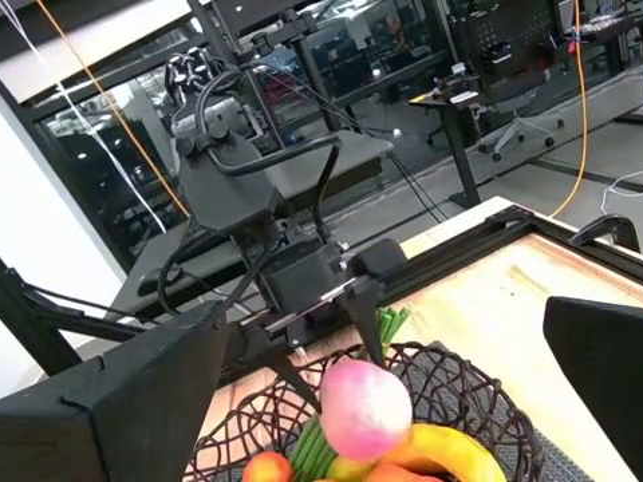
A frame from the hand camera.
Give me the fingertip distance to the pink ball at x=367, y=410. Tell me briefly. 257 mm from the fingertips.
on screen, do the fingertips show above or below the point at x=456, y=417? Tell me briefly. The fingertips appear above the point at x=456, y=417 in the photo.
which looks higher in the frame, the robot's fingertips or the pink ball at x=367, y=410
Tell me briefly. The robot's fingertips are higher in the frame.
